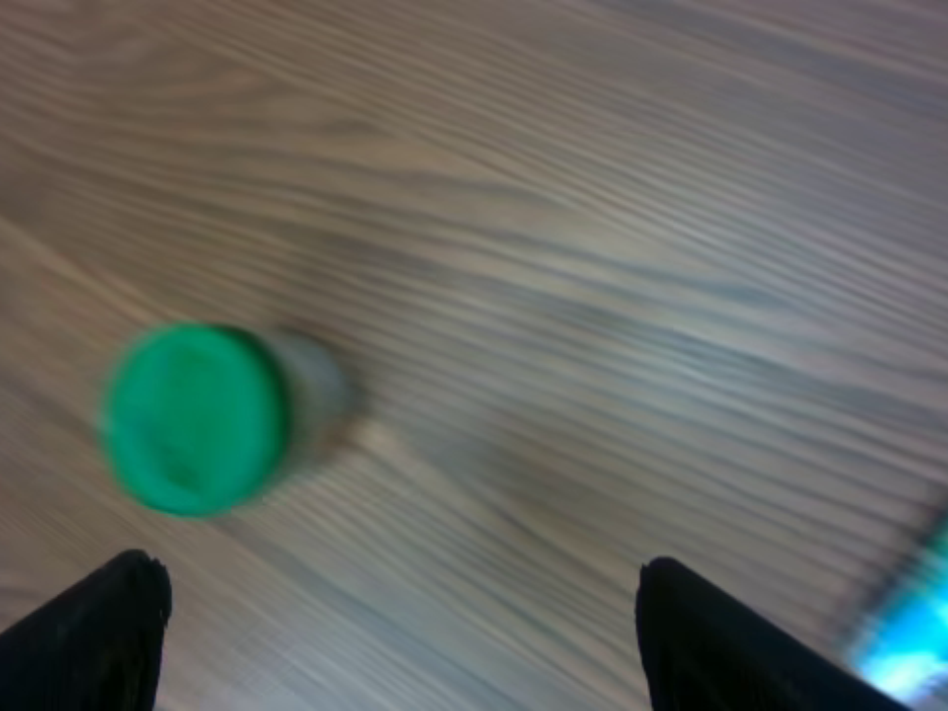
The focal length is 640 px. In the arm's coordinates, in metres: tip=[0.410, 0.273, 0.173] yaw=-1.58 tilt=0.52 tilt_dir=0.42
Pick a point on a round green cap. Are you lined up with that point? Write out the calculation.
Round green cap: at (194, 425)
Spot straight below the gripper: (515, 454)
Error right in the image ≈ -0.098 m
Error up in the image ≈ 0.015 m
Image right, in the arm's axes = (cos(yaw), sin(yaw)) = (cos(-1.58), sin(-1.58)) = (-0.009, -1.000)
Image up, in the arm's axes = (-sin(yaw), cos(yaw)) = (1.000, -0.009)
Move = error right × image right + error up × image up = -0.098 × (-0.009, -1.000) + 0.015 × (1.000, -0.009) = (0.016, 0.098) m
Target = tip + move = (0.410, 0.273) + (0.016, 0.098) = (0.426, 0.371) m
Distance to move = √(0.016² + 0.098²) = 0.099 m
Lined up (within 0.02 m)? 0.099 ≥ 0.02, so no
